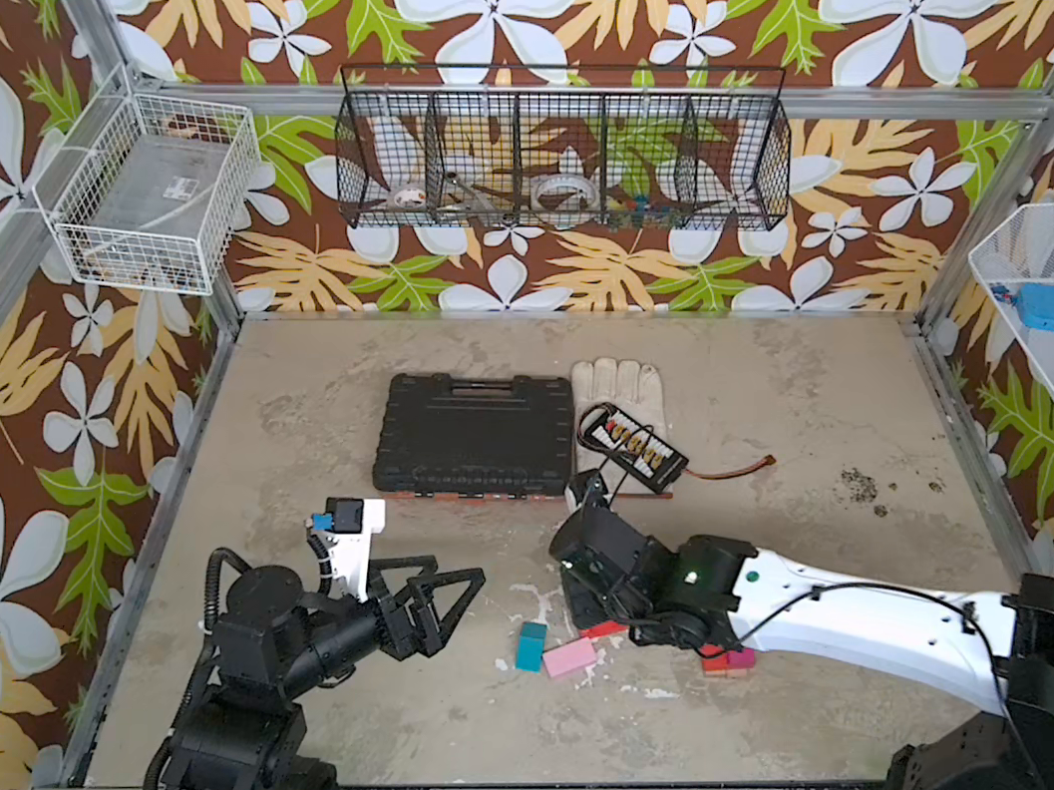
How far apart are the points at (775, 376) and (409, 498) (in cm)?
59.6
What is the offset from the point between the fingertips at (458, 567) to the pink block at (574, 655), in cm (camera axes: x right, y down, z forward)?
12.1, 14.1, 14.9
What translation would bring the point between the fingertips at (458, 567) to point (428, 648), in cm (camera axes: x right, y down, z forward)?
-1.4, 4.6, -9.6
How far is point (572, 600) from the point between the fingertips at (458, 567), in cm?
11.7
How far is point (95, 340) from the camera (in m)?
0.897
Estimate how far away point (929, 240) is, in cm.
115.1
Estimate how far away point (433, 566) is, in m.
0.754
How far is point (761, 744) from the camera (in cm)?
81.5
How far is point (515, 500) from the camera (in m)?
0.984
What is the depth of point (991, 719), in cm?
52.6
